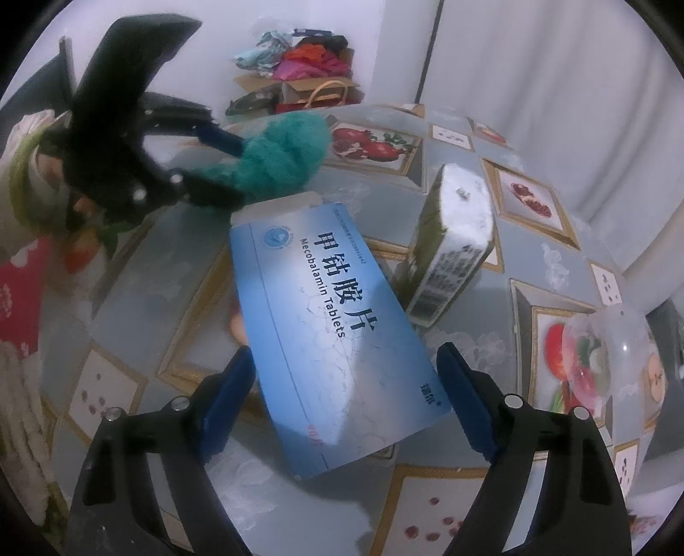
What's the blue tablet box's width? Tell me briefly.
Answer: The true width of the blue tablet box is 6.9 centimetres.
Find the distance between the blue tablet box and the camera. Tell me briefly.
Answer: Along the camera's viewing axis, the blue tablet box is 10.9 centimetres out.
